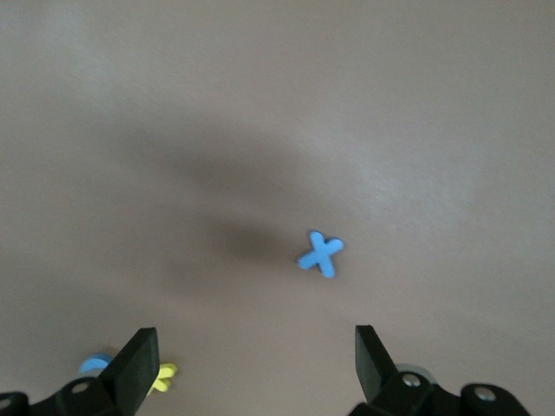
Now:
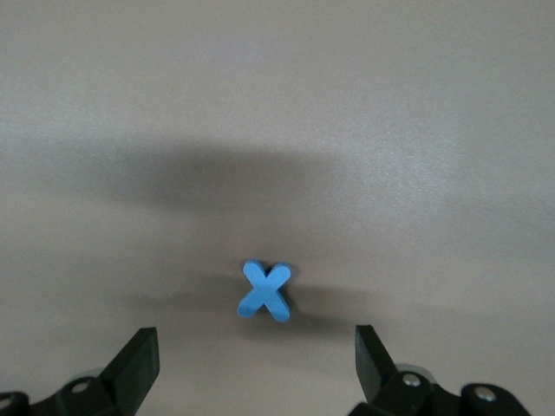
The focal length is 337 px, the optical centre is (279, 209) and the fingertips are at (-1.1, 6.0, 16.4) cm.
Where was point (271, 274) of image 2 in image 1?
[329, 244]
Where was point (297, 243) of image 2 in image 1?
[351, 227]
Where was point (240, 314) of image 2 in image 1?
[299, 265]
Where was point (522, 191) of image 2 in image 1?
[510, 229]
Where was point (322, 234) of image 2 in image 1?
[370, 225]
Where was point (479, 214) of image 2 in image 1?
[477, 237]
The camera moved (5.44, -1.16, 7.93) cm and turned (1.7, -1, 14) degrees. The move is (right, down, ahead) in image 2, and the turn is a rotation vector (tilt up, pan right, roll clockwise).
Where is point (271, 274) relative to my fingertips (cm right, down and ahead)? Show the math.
Match in image 1: (329, 244)
Lens distortion: small
Corrected for the turn = (329, 244) rotated by (-1.7, 1, -14) degrees = (343, 240)
Disparity in x = 343 - 271 = 72 px
Pixels from centre = 343 - 279 = 64 px
Depth = (focal length · move right - pixels from centre · move ahead) / disparity = (337 · 5.44 - 64 · 7.93) / 72 = (1833.28 - 507.52) / 72 = 1325.76 / 72 = 18.4 cm
Right of the camera = (x - centre x) · depth / focal length = (271 - 279) · 18.4 / 337 = -0.4 cm
Down from the camera = (y - centre y) · depth / focal length = (274 - 209) · 18.4 / 337 = 3.5 cm
From the fingertips = (right, down, depth) - fingertips = (-0.4, 3.5, 18.4) - (-1.1, 6.0, 16.4) = (0.7, -2.5, 2.0) cm
Would the fingertips close on that exact spot? no
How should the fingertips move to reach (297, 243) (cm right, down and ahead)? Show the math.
Match in image 1: (351, 227)
Lens distortion: small
Corrected for the turn = (351, 227) rotated by (-1.7, 1, -14) degrees = (361, 218)
Disparity in x = 361 - 297 = 64 px
Pixels from centre = 361 - 279 = 82 px
Depth = (focal length · move right - pixels from centre · move ahead) / disparity = (337 · 5.44 - 82 · 7.93) / 64 = (1833.28 - 650.26) / 64 = 1183.02 / 64 = 18.5 cm
Right of the camera = (x - centre x) · depth / focal length = (297 - 279) · 18.5 / 337 = 1.0 cm
Down from the camera = (y - centre y) · depth / focal length = (243 - 209) · 18.5 / 337 = 1.9 cm
From the fingertips = (right, down, depth) - fingertips = (1.0, 1.9, 18.5) - (-1.1, 6.0, 16.4) = (2.1, -4.1, 2.1) cm
Would the fingertips close on that exact spot? no
